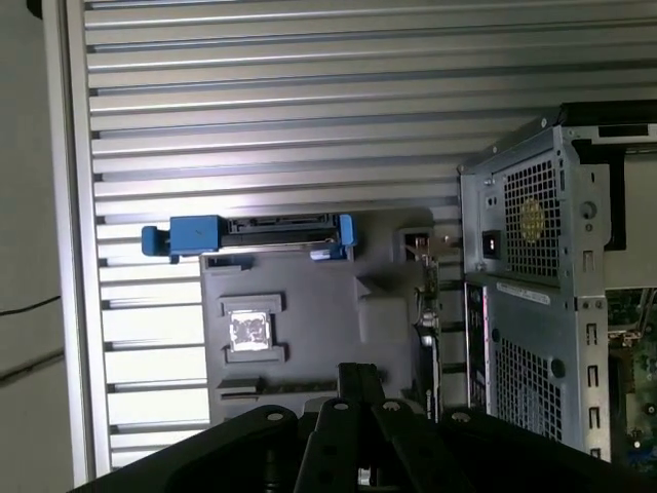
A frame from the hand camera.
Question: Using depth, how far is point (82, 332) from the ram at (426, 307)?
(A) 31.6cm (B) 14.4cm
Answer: A

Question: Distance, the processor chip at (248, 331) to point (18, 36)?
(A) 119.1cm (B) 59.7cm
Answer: A

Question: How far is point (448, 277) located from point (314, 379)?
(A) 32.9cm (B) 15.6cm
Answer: B

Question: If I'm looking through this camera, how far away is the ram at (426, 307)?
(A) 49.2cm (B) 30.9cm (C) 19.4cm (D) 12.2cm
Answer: B

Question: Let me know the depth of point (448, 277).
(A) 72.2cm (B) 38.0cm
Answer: B

